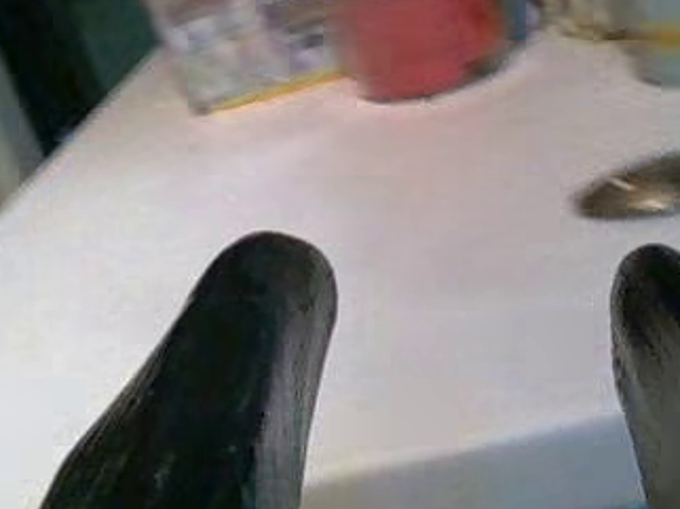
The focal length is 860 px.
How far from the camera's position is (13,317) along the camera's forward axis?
1.367 feet

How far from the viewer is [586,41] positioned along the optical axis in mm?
548

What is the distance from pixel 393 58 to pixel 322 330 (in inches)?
17.55

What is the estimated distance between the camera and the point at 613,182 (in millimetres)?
350

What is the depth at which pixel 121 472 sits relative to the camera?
0.066 metres

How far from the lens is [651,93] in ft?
1.413

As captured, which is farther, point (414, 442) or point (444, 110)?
point (444, 110)

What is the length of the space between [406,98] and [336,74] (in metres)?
0.111

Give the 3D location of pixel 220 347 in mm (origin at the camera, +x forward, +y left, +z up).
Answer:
(75, 10, -8)

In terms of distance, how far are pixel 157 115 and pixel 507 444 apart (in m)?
0.521

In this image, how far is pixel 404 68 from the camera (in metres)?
0.528

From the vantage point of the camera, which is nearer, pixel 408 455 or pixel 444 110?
pixel 408 455

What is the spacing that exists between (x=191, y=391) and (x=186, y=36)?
0.589 meters

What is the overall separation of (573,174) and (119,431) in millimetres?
328

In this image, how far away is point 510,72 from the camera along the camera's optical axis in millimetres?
533

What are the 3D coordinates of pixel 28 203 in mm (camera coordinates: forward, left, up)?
(576, 202, 34)

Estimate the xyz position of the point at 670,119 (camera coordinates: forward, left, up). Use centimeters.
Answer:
(39.6, -15.7, 6.4)

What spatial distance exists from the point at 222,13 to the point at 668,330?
1.888 ft

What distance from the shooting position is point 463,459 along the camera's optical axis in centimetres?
24.4

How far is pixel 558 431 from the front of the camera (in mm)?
239
